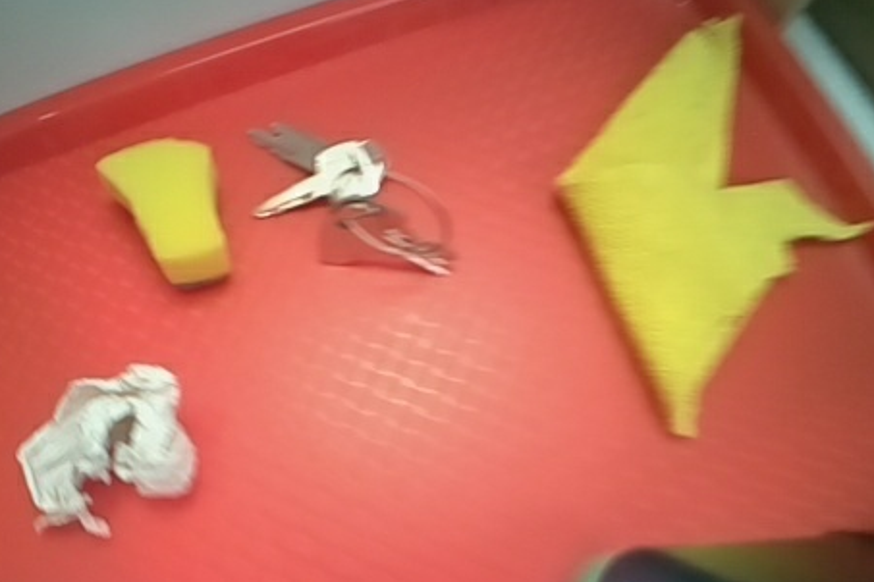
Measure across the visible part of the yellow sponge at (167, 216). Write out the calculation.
Real span ≈ 5.7 cm
Opposite edges: (149, 141), (185, 285)
Span in the image = √((185 − 149)² + (285 − 141)²) = 148 px
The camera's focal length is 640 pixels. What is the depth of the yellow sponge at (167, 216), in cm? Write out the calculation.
Depth = focal length × real span / span in the image = 640 × 5.7 / 148 = 24.6 cm
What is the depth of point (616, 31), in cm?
27.3
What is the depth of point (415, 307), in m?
0.247
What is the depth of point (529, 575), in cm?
22.4
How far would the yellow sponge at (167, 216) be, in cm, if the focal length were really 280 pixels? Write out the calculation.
Depth = focal length × real span / span in the image = 280 × 5.7 / 148 = 10.8 cm
